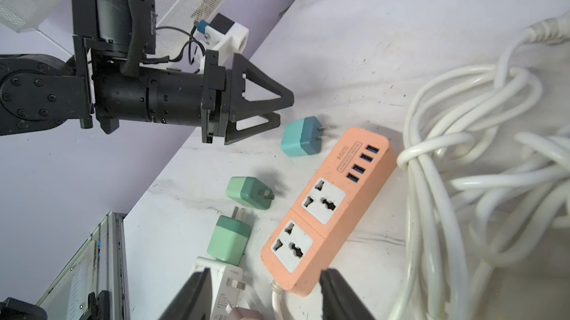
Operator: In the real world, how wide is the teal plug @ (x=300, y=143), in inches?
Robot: 1.9 inches.
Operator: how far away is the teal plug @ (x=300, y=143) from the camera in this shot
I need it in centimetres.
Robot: 28.9 centimetres.
